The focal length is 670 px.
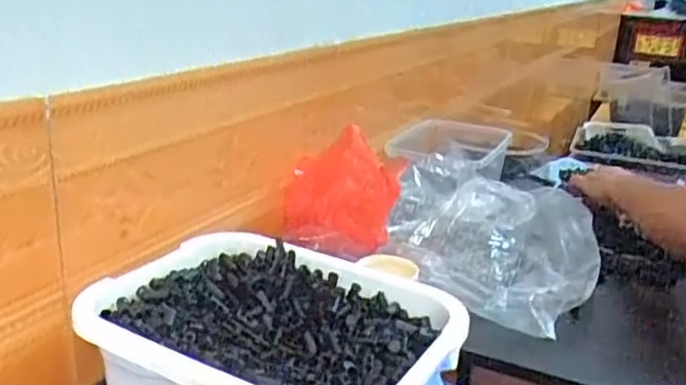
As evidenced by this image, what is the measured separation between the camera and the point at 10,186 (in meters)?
0.472

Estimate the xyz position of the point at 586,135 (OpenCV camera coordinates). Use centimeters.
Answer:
(68.0, -16.0, 187.5)

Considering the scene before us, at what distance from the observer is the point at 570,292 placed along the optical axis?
0.730m

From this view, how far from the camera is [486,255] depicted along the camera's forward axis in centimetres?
83.1

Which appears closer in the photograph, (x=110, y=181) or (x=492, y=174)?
(x=110, y=181)

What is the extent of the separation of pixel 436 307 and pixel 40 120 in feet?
1.051

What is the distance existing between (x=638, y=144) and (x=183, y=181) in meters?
1.607

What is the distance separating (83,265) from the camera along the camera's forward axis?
549mm

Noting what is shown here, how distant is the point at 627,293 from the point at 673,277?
0.060m

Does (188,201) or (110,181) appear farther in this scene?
(188,201)

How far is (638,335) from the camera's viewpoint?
88.1 cm

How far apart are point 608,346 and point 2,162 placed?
2.485ft

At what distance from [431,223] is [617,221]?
1.008ft

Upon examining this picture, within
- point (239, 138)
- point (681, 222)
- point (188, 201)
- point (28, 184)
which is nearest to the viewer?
point (28, 184)

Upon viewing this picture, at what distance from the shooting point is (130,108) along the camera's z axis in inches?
21.93

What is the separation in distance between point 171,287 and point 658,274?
0.643 meters

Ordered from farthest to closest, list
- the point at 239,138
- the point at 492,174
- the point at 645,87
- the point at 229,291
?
the point at 645,87 > the point at 492,174 > the point at 239,138 > the point at 229,291

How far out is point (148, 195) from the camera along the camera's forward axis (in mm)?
605

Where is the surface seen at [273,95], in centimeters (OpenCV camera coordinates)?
(-7.9, -11.0, 76.4)

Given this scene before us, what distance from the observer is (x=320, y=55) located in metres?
0.808

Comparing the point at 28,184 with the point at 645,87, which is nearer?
the point at 28,184

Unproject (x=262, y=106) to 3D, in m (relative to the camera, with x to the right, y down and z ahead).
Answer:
(-0.091, -0.097, 0.756)

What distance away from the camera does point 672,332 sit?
863 mm
